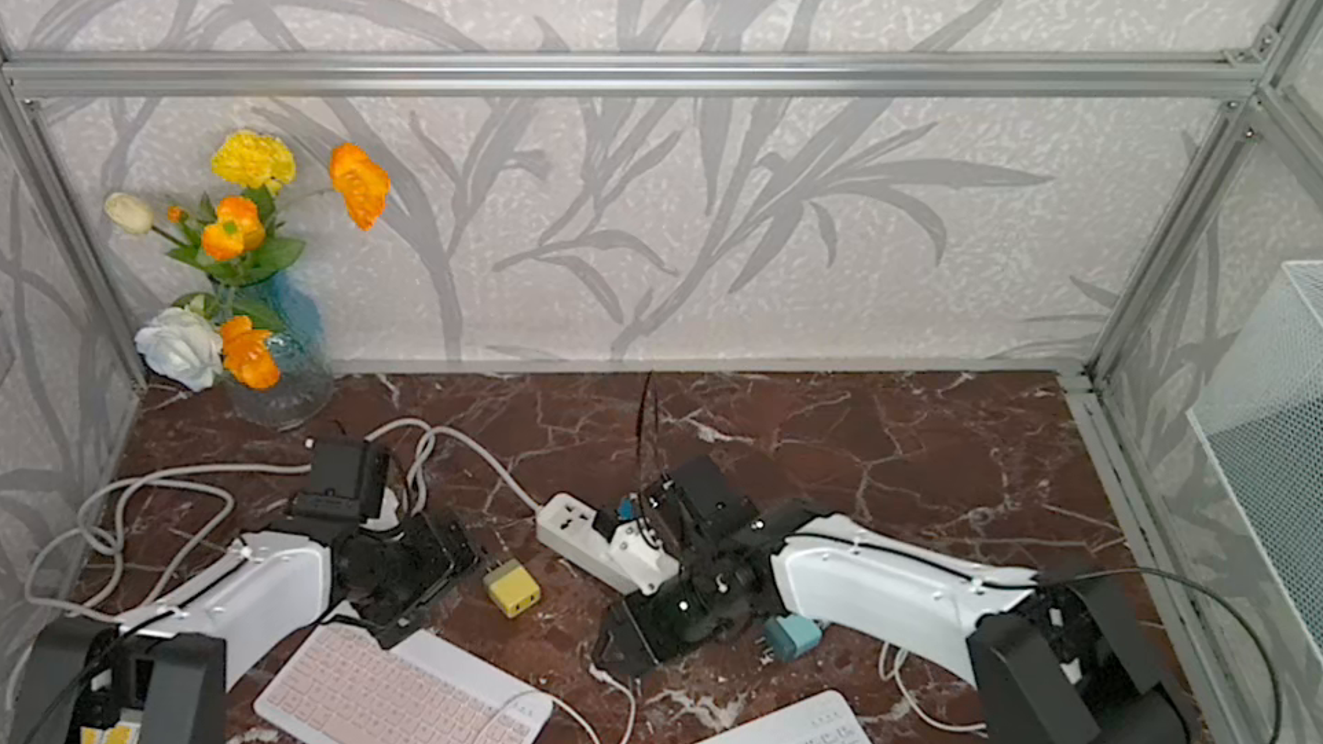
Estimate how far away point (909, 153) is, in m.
1.059
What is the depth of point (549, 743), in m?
0.926
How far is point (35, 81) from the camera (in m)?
0.956
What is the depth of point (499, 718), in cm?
93.7
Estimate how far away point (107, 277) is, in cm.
114.1
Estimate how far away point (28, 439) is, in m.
1.051
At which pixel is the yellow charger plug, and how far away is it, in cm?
(510, 585), 101.6 cm
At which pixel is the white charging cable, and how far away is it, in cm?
(900, 677), 95.3 cm
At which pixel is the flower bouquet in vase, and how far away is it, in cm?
(253, 336), 90.3 cm
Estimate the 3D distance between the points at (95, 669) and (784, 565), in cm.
42.4
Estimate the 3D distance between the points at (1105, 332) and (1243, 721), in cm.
47.3
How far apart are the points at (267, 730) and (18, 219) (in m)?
0.575
